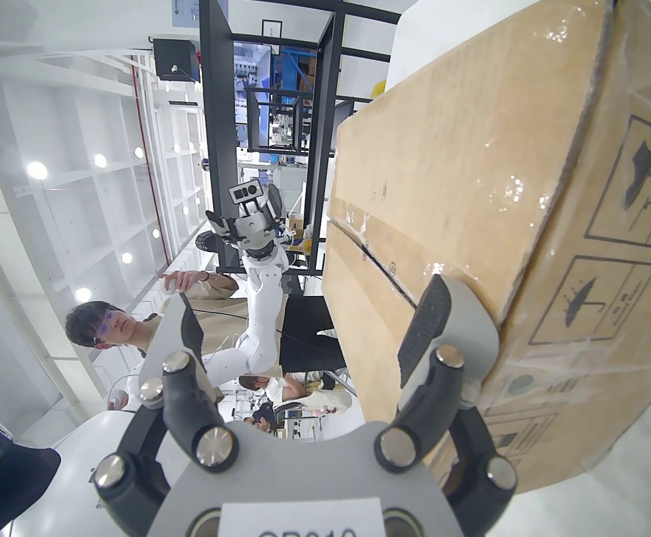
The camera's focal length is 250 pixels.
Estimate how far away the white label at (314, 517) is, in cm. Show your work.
Actual size ≈ 3.1 cm
Endpoints: (220, 517), (382, 517)
Apparent size = 382 - 220 = 162 px
Distance from the camera = focal length * actual size / apparent size = 250 * 3.1 / 162 = 4.8 cm
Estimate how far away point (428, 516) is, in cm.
4.6
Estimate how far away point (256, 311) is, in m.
0.628
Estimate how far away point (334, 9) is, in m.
0.586
